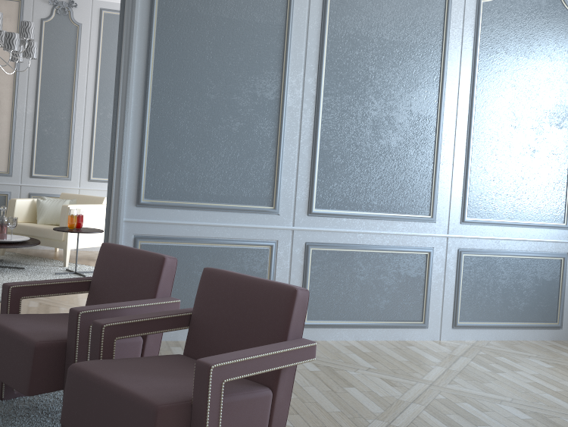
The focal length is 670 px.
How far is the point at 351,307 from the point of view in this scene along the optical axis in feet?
13.5

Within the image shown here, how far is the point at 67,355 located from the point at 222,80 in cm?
193

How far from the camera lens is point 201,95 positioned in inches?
146

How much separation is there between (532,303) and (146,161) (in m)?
2.68

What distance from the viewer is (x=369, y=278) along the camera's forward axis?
413 cm

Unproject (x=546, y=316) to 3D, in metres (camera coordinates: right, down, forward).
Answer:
(1.73, 0.68, 4.55)

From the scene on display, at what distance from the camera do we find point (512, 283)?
4.45m

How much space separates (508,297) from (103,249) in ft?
9.07

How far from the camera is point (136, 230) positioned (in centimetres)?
367

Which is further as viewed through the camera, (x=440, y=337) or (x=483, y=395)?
(x=440, y=337)

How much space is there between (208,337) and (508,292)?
108 inches

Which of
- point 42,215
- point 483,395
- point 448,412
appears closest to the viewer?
point 448,412

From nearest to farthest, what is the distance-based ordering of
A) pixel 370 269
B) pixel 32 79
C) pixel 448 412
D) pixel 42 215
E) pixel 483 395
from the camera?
pixel 448 412, pixel 483 395, pixel 370 269, pixel 42 215, pixel 32 79

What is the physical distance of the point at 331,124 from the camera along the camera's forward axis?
397cm

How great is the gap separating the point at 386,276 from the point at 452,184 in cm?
72

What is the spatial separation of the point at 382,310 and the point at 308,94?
54.7 inches

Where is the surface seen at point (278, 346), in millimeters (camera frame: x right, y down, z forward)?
(-18, 394, 2026)

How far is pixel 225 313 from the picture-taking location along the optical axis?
2278 mm

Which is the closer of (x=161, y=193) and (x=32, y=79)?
(x=161, y=193)

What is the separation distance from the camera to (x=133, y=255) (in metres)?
2.72

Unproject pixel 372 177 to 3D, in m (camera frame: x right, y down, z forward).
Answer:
(0.53, -0.22, 4.08)

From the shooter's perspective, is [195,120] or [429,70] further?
[429,70]

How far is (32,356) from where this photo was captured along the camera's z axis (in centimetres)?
224
